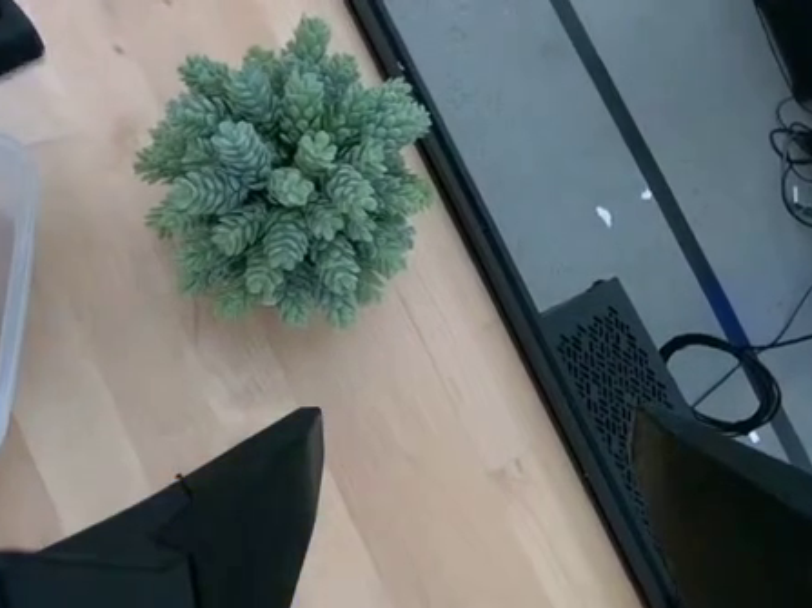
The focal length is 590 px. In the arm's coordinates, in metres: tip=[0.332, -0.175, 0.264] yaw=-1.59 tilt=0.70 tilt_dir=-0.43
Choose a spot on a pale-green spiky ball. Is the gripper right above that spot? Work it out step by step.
Pale-green spiky ball: at (293, 200)
Where the gripper would land: (295, 475)
Gap right in the picture ≈ -0.024 m
Gap up in the picture ≈ 0.114 m
Picture right, in the arm's axes = (cos(yaw), sin(yaw)) = (cos(-1.59), sin(-1.59)) = (-0.019, -1.000)
Picture up, in the arm's axes = (-sin(yaw), cos(yaw)) = (1.000, -0.019)
Move = gap right × picture right + gap up × picture up = -0.024 × (-0.019, -1.000) + 0.114 × (1.000, -0.019) = (0.114, 0.022) m
New position = tip + move = (0.332, -0.175) + (0.114, 0.022) = (0.446, -0.153) m
Distance to move = √(0.114² + 0.022²) = 0.116 m
Lined up (within 0.02 m)? 0.116 ≥ 0.02, so no
